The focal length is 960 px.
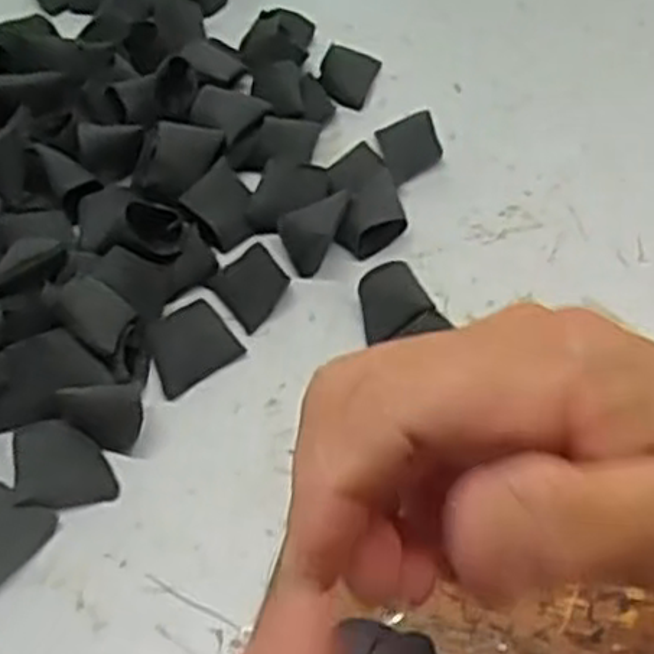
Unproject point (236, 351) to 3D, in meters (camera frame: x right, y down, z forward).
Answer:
(-0.044, 0.012, 0.487)

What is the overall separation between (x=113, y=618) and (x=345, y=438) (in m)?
0.278

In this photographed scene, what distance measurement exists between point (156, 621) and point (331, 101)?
318 millimetres

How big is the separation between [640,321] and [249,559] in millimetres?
224

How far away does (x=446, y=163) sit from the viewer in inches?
21.76

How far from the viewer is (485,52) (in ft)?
1.987

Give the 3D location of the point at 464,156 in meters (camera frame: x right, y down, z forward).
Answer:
(0.081, -0.101, 0.558)

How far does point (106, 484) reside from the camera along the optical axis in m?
0.454

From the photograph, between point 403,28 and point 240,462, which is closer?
point 240,462

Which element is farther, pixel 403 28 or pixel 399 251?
pixel 403 28

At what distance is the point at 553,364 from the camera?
0.172 metres

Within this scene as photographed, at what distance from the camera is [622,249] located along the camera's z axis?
1.668ft

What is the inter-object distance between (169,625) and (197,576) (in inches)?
0.90

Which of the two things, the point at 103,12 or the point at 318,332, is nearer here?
the point at 318,332

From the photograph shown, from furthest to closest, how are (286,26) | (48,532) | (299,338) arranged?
1. (286,26)
2. (299,338)
3. (48,532)

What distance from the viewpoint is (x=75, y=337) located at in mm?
458

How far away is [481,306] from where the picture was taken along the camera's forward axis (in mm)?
494

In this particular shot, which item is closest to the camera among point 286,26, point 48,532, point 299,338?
point 48,532

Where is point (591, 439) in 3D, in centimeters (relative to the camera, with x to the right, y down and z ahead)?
(4.8, 2.0, 17.1)

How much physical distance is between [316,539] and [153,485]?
0.293 m

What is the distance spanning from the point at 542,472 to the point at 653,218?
1.288ft

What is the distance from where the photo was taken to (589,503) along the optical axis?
161 mm

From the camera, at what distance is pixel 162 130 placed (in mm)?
523
